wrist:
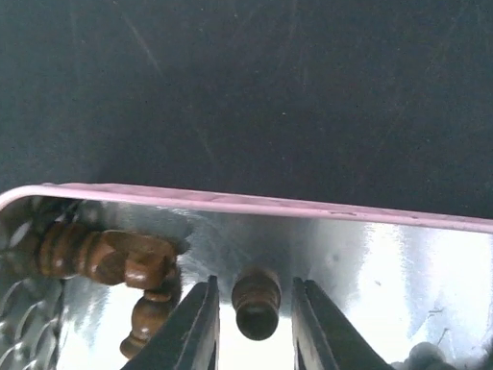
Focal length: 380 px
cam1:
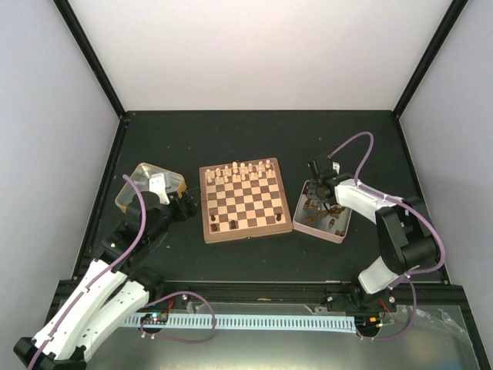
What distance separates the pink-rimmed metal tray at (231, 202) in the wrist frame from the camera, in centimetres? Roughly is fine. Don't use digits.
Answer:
Eight centimetres.
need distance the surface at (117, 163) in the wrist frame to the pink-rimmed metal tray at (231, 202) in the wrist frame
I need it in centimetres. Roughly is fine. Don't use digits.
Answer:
Six centimetres.
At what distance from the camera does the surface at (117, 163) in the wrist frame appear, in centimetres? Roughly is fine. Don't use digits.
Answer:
Thirteen centimetres.
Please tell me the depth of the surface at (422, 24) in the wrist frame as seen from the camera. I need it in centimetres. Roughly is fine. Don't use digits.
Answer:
Thirteen centimetres.
